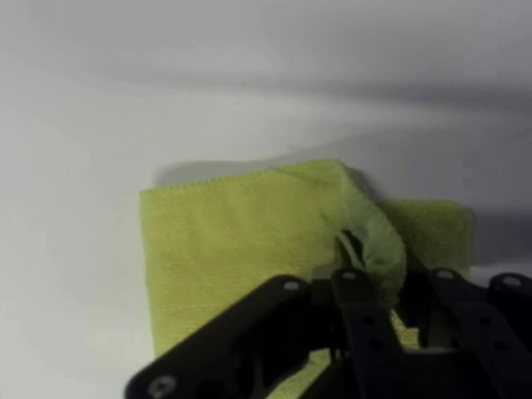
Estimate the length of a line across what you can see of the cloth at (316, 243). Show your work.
Physical size ≈ 14.3 cm
Endpoints: (146, 274), (473, 216)
Size in the image = √((473 − 146)² + (274 − 216)²) = 332 px
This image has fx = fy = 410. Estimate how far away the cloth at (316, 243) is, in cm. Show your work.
Distance = focal length × physical size / size in the image = 410 × 14.3 / 332 = 17.7 cm
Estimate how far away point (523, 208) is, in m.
0.160
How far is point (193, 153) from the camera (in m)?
0.187
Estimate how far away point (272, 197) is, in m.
0.175
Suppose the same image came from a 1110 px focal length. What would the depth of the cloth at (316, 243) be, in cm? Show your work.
Distance = focal length × physical size / size in the image = 1110 × 14.3 / 332 = 47.8 cm
